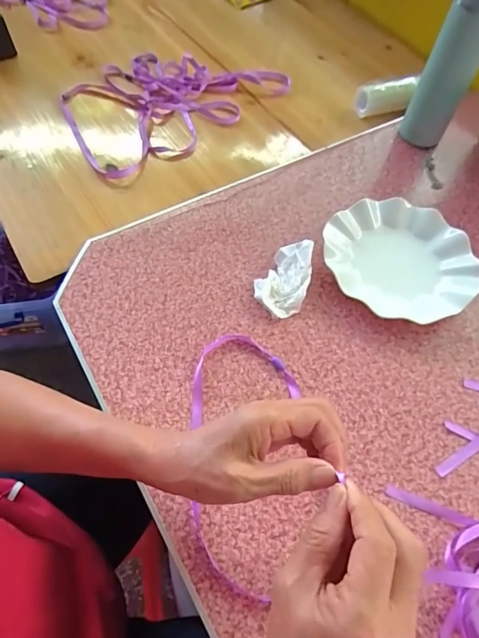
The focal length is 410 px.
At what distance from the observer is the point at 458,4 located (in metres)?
0.489

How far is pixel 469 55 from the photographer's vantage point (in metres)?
0.527

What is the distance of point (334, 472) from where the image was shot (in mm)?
274

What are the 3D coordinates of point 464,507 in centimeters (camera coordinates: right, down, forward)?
(21.0, 17.5, 38.1)

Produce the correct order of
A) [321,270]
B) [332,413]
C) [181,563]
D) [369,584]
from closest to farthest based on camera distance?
[369,584]
[332,413]
[181,563]
[321,270]

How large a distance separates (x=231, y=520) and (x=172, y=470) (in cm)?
11.6

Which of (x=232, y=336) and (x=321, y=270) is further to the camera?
(x=321, y=270)

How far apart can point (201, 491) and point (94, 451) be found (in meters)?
0.093

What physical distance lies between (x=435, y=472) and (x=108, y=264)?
0.422 m

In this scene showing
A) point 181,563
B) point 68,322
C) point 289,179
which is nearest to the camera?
point 181,563

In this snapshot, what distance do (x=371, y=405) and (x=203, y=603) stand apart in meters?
0.237

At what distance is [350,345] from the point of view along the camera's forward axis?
1.506 ft

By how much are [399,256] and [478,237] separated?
124 mm

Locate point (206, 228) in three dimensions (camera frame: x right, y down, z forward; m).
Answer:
(-0.043, -0.118, 0.532)

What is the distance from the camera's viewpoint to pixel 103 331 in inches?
17.80

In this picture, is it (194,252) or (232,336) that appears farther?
(194,252)

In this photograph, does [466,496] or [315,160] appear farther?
[315,160]

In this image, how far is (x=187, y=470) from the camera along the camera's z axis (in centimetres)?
27.8

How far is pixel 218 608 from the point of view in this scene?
1.083 feet

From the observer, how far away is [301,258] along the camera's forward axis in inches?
19.21

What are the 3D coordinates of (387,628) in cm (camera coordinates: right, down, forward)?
(7.5, 15.7, 20.8)

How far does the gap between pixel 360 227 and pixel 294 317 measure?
6.42 inches

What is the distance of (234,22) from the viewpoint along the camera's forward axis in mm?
884
